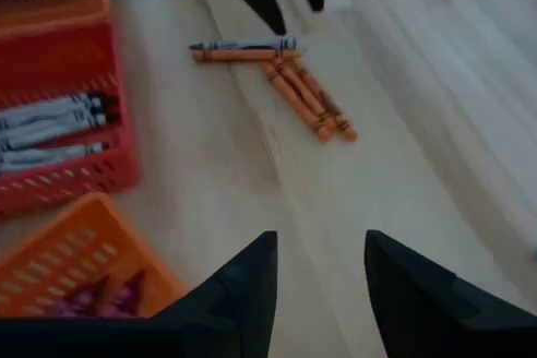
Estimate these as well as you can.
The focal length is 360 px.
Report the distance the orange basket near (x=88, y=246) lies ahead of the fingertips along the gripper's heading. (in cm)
7.7 cm
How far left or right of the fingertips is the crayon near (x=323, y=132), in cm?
right by 1.7 cm
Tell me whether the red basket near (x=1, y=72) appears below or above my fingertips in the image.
above
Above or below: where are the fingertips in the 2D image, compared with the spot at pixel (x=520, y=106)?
below
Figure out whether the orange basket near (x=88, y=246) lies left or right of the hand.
left
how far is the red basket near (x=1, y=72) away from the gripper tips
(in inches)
10.7 in
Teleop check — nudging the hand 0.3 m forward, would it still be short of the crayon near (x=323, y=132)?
no
